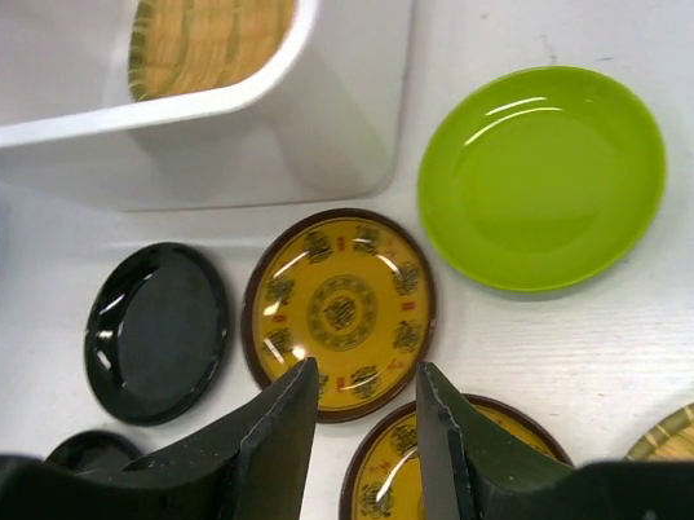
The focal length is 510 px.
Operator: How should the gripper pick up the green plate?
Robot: Grip it gently by the rim and keep it level while lifting.
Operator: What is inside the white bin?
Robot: A tan, woven-looking item with green stripes is inside the white bin.
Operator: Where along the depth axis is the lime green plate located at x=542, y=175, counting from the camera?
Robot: approx. 32.5 centimeters
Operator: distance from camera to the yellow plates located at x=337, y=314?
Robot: approx. 36.2 centimeters
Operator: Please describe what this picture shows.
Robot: A dark two-fingered gripper is above a white surface with green, black and patterned yellow-brown plates, beside a white bin with a woven-looking item in it.
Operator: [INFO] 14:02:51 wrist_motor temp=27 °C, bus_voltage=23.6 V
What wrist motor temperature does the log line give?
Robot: The log line gives a wrist motor temperature of 27 °C.
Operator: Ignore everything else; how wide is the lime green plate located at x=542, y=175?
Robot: approx. 15.0 centimeters
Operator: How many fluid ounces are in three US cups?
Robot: Three US cups hold 24 US fluid ounces.
